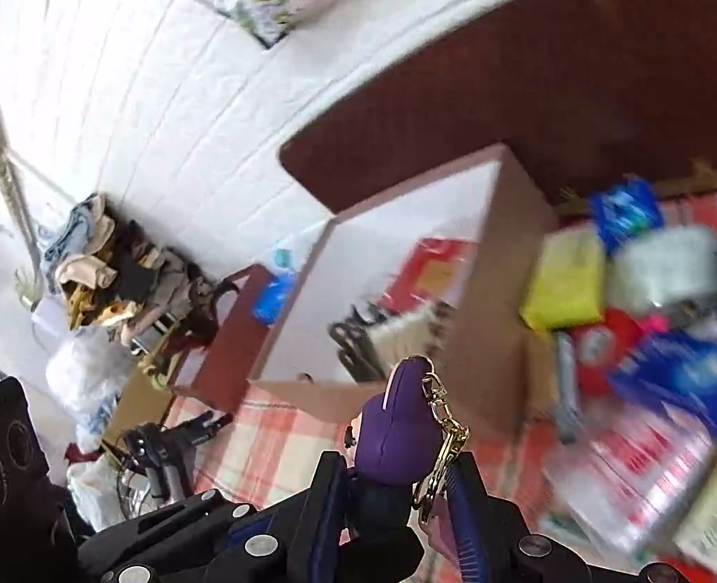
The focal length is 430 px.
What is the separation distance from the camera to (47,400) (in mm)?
1875

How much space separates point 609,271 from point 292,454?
1.524ft

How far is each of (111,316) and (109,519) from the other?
2.580 ft

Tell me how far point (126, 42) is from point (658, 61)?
0.625m

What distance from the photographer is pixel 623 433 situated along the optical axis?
0.741ft

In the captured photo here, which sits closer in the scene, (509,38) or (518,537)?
(518,537)

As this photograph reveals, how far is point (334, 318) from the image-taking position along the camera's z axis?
60.1 cm

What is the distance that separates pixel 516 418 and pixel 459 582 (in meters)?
0.148

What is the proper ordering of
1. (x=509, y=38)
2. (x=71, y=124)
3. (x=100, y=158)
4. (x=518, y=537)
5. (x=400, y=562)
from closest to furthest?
(x=518, y=537)
(x=400, y=562)
(x=509, y=38)
(x=71, y=124)
(x=100, y=158)

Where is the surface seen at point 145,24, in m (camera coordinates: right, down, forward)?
(-0.283, -0.360, 0.437)

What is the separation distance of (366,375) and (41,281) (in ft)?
6.299

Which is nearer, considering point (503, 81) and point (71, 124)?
point (503, 81)

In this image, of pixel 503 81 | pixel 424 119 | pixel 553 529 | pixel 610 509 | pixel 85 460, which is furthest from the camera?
pixel 85 460

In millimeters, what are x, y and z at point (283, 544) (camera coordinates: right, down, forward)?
(-17, 53, 80)

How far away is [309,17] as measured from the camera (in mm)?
383

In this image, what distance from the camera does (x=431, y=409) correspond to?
0.111 m

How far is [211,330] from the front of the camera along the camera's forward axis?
867 mm

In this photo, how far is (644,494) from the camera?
0.195m

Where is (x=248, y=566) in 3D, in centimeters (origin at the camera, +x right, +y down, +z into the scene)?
(-2.3, 5.3, 7.0)

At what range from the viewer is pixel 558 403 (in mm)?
282

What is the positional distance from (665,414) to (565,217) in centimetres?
28.4

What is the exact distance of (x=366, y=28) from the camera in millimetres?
378

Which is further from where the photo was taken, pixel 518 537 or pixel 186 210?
pixel 186 210
